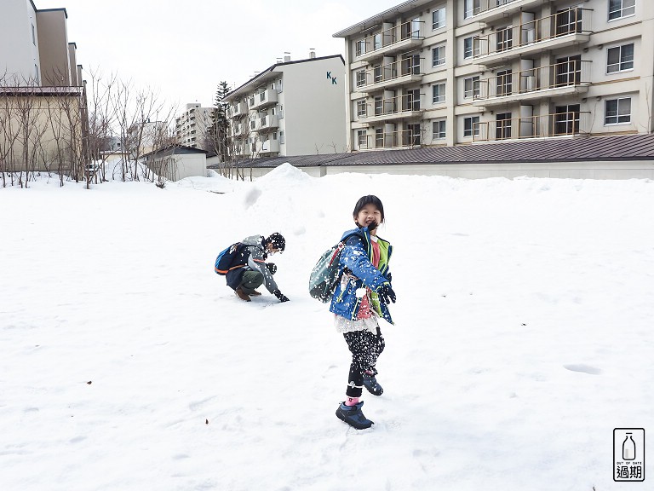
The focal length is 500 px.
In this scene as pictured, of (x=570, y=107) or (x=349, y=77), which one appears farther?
(x=349, y=77)

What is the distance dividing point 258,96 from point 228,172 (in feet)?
40.1

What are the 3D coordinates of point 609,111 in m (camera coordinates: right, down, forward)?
(12.67, -6.02, 22.41)

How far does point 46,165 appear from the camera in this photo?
2162 centimetres

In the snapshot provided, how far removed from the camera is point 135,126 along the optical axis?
24.3 metres

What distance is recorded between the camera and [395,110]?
3491 centimetres

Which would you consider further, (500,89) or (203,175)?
(203,175)

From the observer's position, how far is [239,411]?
3658 millimetres

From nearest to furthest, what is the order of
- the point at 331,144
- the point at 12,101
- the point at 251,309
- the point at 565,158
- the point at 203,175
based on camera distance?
1. the point at 251,309
2. the point at 565,158
3. the point at 12,101
4. the point at 203,175
5. the point at 331,144

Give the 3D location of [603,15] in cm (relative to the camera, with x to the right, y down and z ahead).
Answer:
(1217, -1011, 2200)

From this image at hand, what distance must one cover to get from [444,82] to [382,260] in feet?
98.8

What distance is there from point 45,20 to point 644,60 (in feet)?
118

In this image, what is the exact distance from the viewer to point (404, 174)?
971 inches

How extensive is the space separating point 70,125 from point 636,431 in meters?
21.7

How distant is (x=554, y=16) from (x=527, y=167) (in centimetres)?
1012

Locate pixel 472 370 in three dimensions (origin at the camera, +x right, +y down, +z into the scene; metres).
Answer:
(1.27, 1.09, 4.36)

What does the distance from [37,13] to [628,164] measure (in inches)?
1441

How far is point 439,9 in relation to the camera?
101 feet

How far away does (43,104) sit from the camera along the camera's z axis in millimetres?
21625

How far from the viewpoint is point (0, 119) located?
19.7 m

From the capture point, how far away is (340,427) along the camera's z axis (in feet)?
11.2

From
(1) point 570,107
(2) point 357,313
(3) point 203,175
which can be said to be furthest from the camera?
(3) point 203,175

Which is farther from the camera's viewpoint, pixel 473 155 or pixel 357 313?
pixel 473 155
